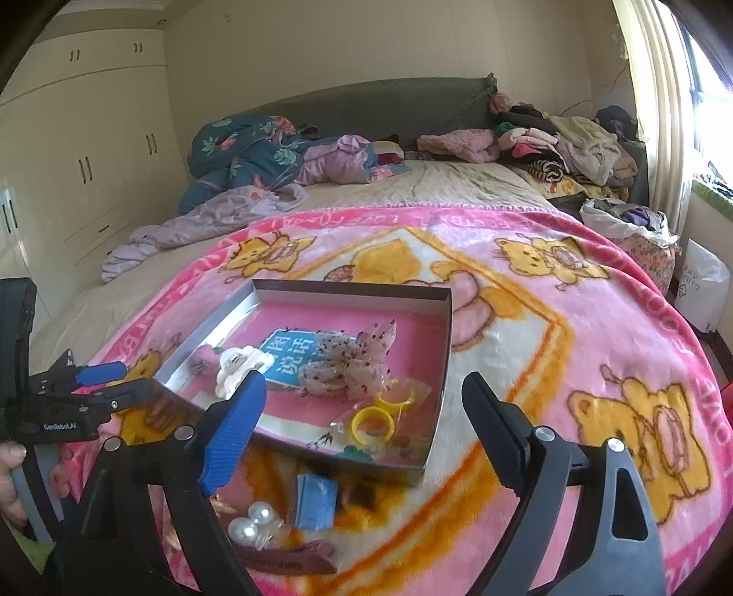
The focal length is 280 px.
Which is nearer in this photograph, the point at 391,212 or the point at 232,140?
the point at 391,212

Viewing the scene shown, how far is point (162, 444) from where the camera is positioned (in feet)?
0.20

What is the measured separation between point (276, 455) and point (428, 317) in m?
0.24

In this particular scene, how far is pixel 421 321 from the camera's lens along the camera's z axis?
0.34 metres

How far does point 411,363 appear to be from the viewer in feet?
0.94

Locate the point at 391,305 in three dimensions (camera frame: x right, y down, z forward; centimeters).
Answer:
(3.6, 0.5, 36.5)

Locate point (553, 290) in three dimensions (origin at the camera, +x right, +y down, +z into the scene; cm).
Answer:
(28.6, -1.7, 35.7)

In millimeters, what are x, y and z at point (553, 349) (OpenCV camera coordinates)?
(216, 54, 265)

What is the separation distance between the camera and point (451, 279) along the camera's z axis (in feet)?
1.36

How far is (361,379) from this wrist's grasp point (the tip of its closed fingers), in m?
0.11

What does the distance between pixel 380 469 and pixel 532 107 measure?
2.11 meters

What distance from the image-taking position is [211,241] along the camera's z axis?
832mm

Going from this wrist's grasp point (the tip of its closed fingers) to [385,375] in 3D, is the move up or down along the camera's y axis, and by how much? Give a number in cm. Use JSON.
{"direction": "down", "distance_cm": 2.5}

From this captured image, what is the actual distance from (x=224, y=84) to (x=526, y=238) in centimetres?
275.8

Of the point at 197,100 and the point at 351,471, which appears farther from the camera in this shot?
the point at 197,100

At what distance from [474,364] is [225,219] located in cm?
90.2

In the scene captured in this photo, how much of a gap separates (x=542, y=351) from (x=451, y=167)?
1304 mm

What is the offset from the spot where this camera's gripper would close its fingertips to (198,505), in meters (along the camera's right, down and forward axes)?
(-0.040, 0.011, -0.085)

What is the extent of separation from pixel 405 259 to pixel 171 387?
411 mm

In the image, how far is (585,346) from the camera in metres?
0.26

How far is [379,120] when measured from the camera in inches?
66.67

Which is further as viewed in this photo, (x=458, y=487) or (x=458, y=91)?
(x=458, y=91)

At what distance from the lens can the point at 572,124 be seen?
3.635 feet

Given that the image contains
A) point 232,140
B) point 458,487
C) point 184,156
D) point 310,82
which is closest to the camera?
point 458,487

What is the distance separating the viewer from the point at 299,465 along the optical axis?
0.677 feet

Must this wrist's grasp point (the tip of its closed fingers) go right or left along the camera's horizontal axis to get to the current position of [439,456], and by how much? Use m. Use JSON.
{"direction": "right", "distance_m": 0.061}

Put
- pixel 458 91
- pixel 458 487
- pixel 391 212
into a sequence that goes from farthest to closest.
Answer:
pixel 458 91 > pixel 391 212 > pixel 458 487
